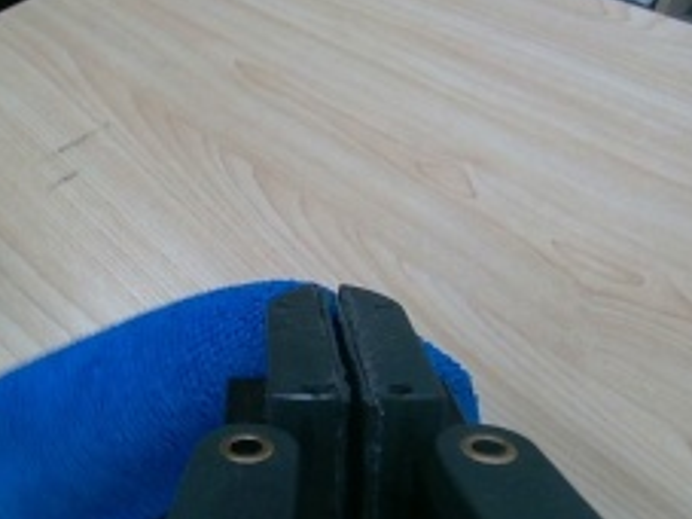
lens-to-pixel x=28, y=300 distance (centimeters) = 25.3
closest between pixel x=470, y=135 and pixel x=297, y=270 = pixel x=297, y=270
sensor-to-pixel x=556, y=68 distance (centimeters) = 35.9
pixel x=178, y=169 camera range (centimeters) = 30.6
